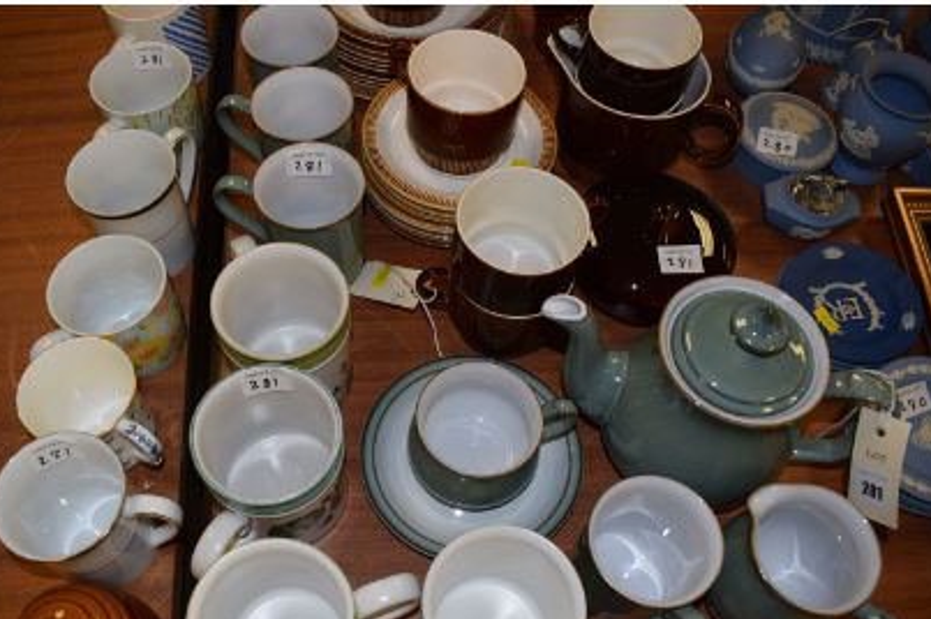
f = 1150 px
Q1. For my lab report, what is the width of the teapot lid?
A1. 101 millimetres

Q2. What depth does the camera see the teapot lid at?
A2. 647 millimetres

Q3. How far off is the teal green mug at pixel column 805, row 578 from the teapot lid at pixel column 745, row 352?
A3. 168 millimetres

